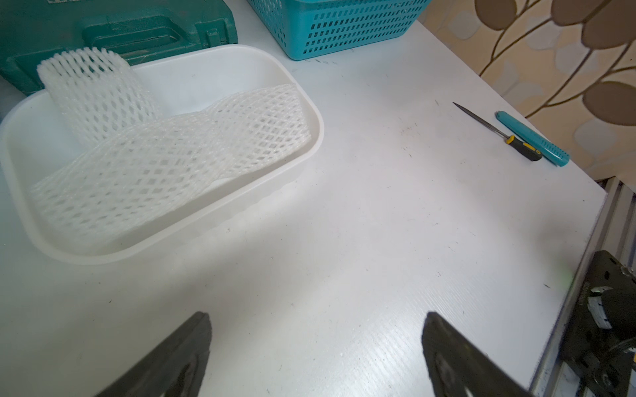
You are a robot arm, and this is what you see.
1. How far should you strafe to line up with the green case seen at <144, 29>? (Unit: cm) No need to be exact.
Left by 21 centimetres
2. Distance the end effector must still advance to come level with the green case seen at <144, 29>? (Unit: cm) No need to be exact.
26 centimetres
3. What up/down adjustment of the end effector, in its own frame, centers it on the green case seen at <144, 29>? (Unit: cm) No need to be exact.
Up by 14 centimetres
